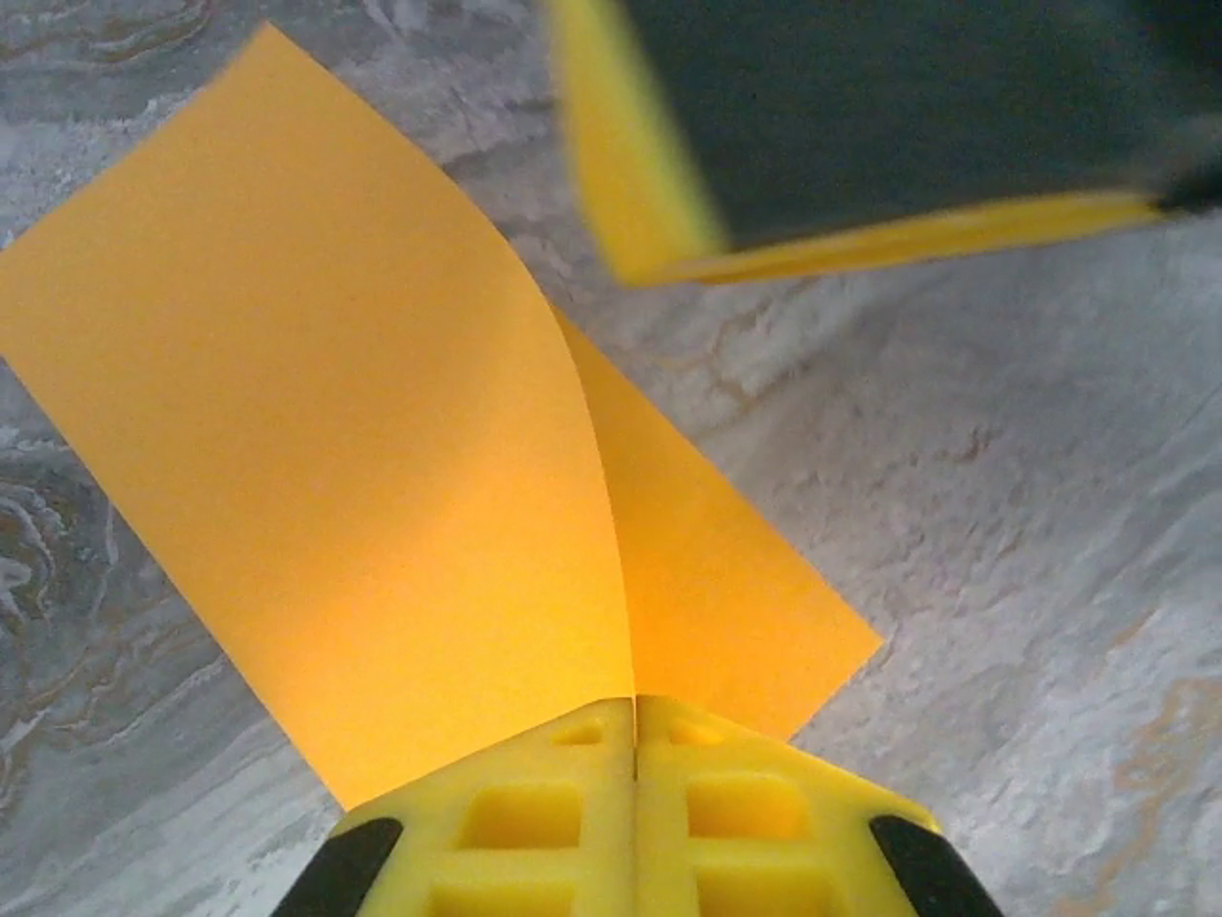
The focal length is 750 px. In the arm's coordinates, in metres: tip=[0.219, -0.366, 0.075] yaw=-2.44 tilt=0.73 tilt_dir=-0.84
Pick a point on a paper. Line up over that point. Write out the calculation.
Paper: pixel (426, 516)
Going straight down, the gripper lands at: (638, 717)
Gap right in the image ≈ -0.044 m
Gap up in the image ≈ 0.040 m
Image right, in the arm's axes = (cos(yaw), sin(yaw)) = (cos(-2.44), sin(-2.44)) = (-0.764, -0.645)
Image up, in the arm's axes = (-sin(yaw), cos(yaw)) = (0.645, -0.764)
Move = gap right × image right + gap up × image up = -0.044 × (-0.764, -0.645) + 0.040 × (0.645, -0.764) = (0.059, -0.002) m
New position = tip + move = (0.219, -0.366) + (0.059, -0.002) = (0.278, -0.368) m
Length of the move = √(0.059² + (-0.002)²) = 0.059 m
Lined up already (within 0.02 m)? 0.059 ≥ 0.02, so no
